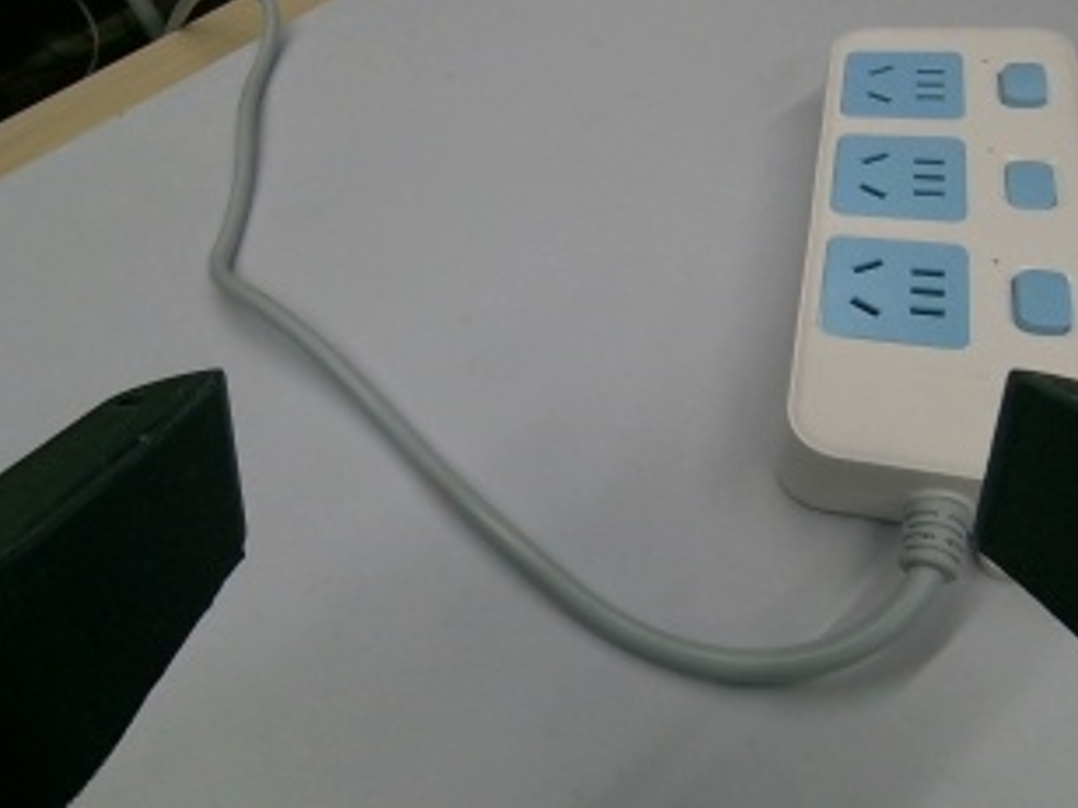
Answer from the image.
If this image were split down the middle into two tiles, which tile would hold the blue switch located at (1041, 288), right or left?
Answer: Right
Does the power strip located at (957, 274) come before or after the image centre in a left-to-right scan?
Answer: After
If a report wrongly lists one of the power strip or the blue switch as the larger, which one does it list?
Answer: The blue switch
